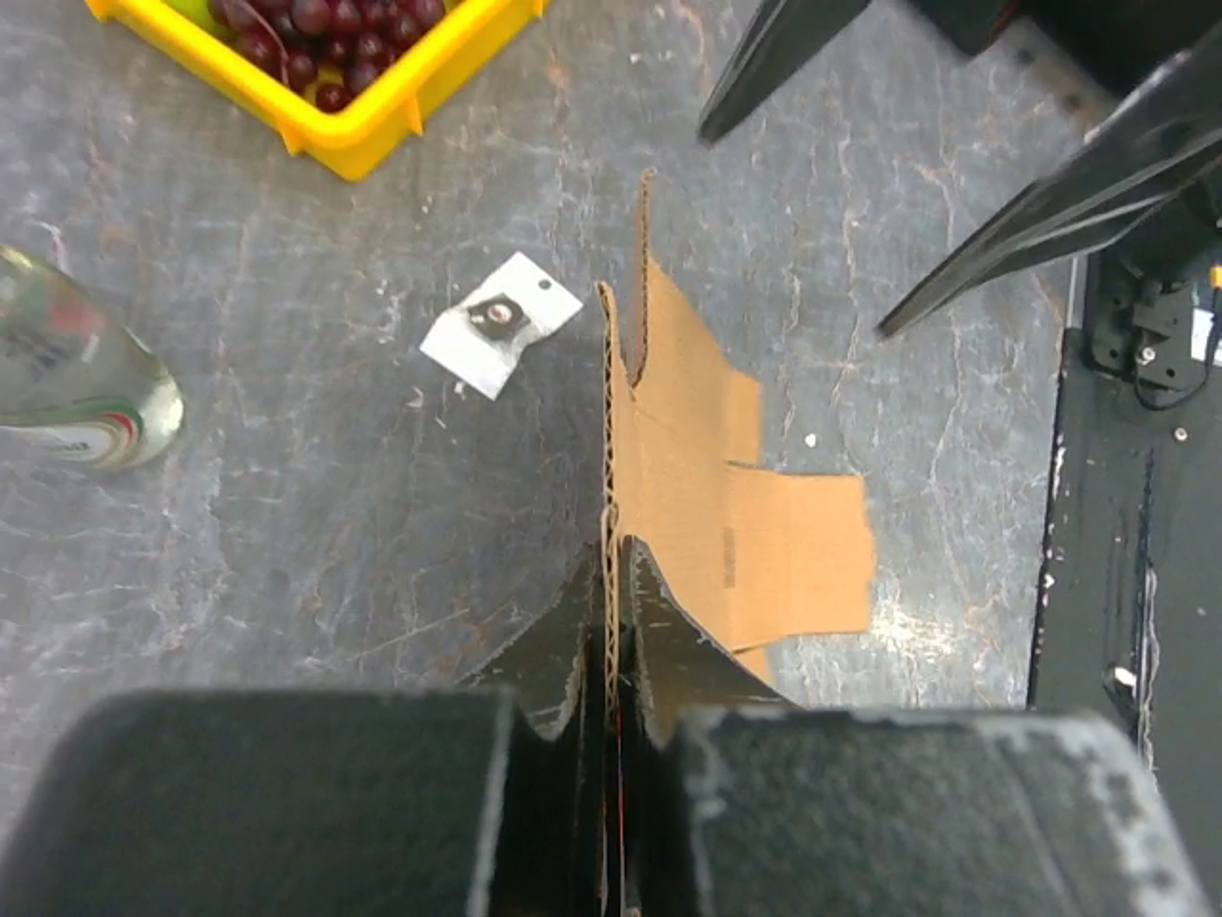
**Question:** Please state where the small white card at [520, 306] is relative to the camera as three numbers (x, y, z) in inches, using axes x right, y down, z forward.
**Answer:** (-2.3, -3.5, 16.9)

